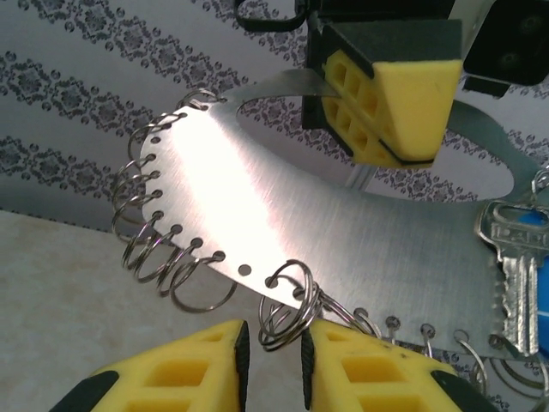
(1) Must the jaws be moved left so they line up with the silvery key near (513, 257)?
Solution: No.
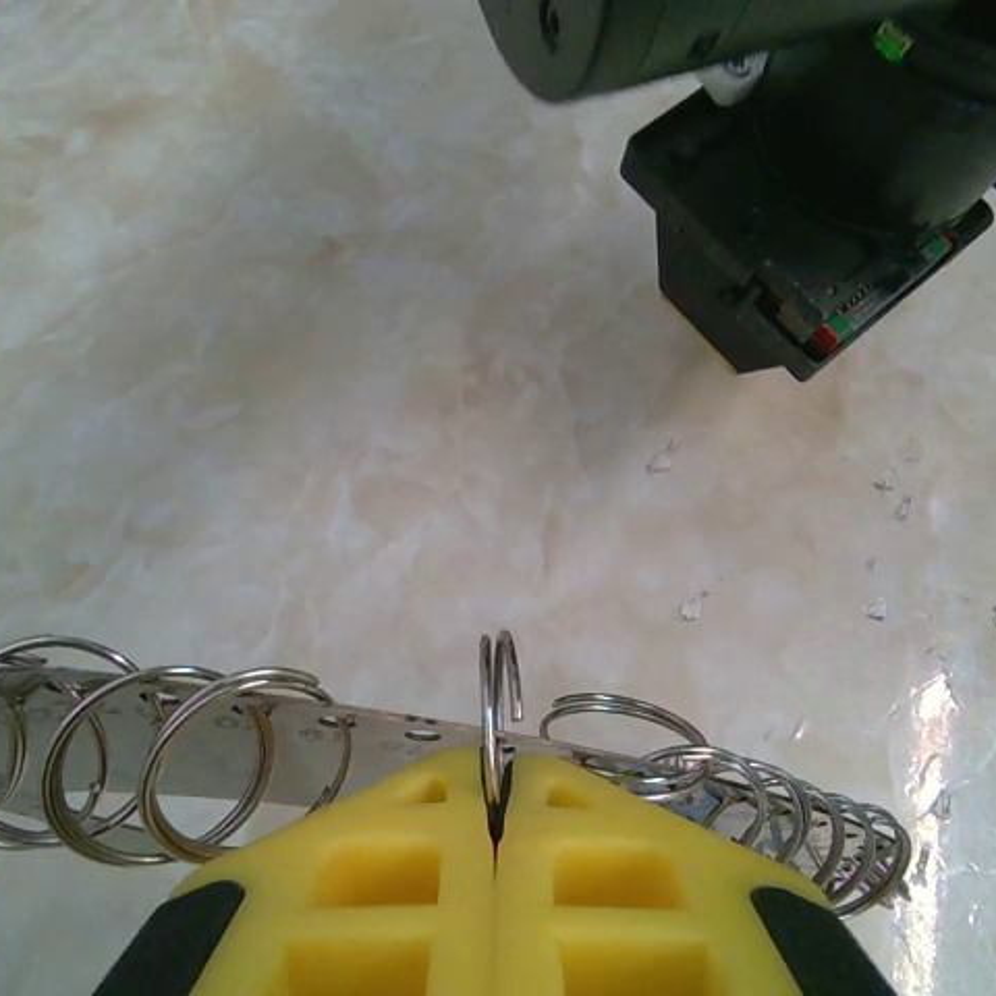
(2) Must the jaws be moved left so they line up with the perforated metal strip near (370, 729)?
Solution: Yes.
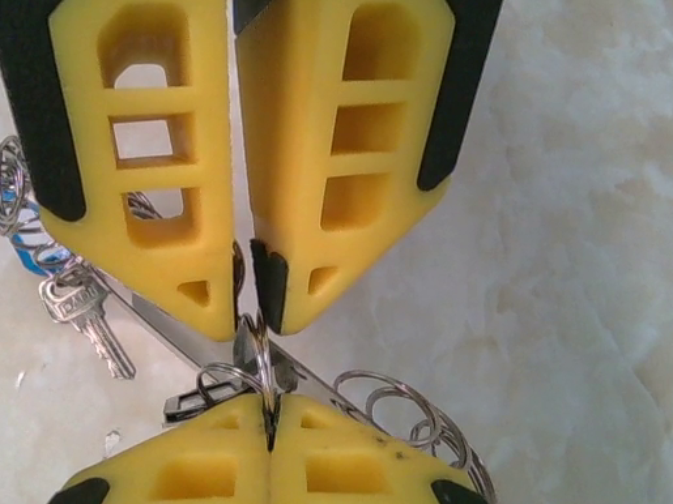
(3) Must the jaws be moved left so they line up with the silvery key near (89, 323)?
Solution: Yes.
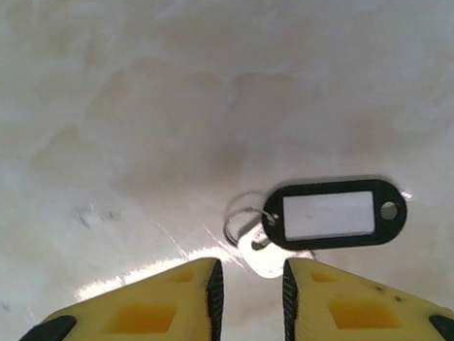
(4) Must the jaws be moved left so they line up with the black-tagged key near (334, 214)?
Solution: No.
